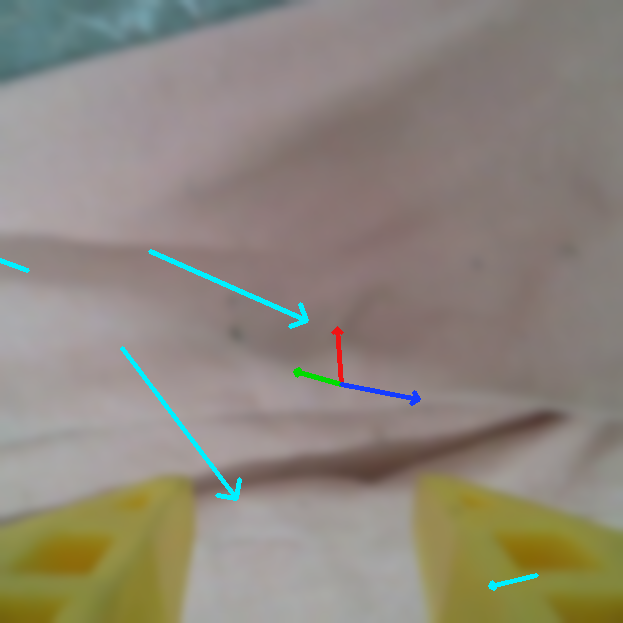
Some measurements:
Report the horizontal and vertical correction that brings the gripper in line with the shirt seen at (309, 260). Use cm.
You'd go 0.2 centimetres to the right and 2.6 centimetres up.
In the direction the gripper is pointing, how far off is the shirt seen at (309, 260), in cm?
5.4 centimetres from the fingertips.
